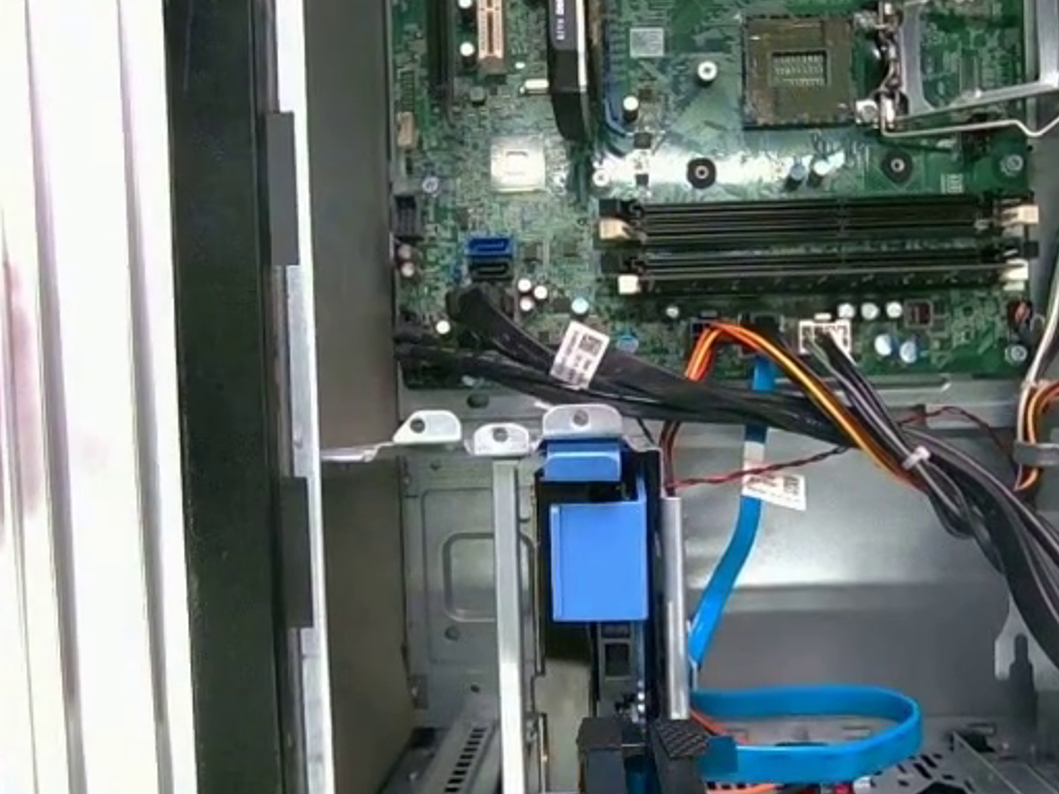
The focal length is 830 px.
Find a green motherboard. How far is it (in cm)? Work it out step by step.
Position in the image: (716, 183)
Edge pixels: (396, 156), (1028, 156)
Apparent size = 1028 - 396 = 632 px
Real size ≈ 24.3 cm
Depth = focal length × real size / apparent size = 830 × 24.3 / 632 = 31.9 cm
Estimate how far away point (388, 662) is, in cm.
30.2
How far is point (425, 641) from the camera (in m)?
0.339
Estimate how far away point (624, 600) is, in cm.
18.2
